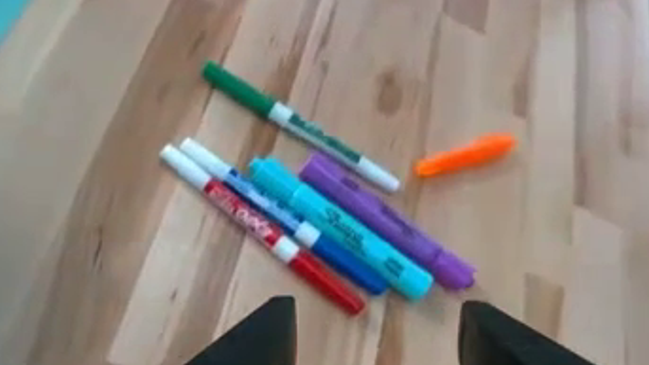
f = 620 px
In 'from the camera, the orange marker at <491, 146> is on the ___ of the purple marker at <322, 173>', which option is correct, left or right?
Right.
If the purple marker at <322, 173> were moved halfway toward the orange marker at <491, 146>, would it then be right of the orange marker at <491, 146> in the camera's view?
No.
